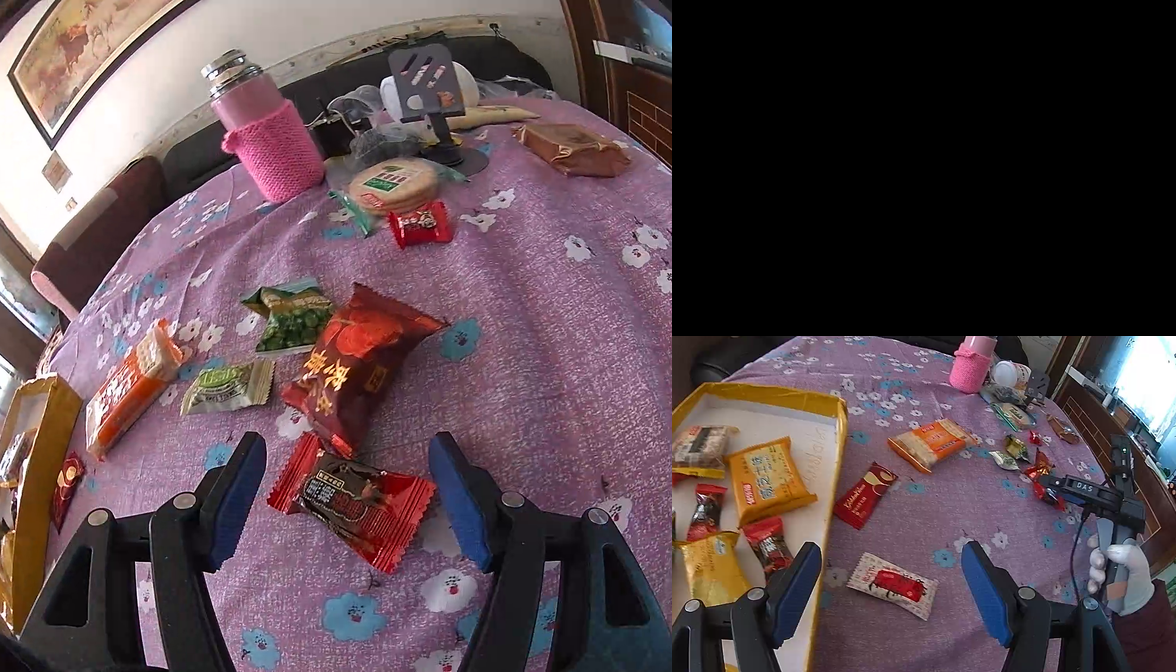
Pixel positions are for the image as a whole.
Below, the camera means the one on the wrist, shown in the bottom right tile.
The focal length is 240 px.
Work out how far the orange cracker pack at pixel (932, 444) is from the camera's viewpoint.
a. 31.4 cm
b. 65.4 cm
a
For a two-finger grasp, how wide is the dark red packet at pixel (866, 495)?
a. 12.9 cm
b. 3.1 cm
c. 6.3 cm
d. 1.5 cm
b
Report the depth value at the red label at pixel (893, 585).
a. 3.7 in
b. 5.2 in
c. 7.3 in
c
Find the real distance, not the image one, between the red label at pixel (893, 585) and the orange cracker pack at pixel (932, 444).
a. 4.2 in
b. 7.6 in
b
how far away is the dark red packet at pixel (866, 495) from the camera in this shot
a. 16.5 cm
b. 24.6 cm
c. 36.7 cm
b
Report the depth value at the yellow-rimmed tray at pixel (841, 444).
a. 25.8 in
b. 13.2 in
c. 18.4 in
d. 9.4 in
d
